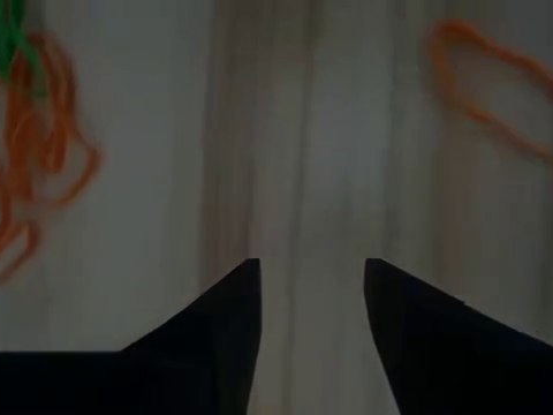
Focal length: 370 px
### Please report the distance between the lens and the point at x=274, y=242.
About 17.4 cm from the camera.

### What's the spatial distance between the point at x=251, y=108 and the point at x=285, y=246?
Close to 6.6 cm.

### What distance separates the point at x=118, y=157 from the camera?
The point at x=118, y=157 sits about 20.7 cm away.

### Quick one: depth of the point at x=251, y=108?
17.6 cm, roughly.

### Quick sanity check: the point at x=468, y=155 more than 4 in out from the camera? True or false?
true

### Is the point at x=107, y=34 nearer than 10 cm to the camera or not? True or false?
false

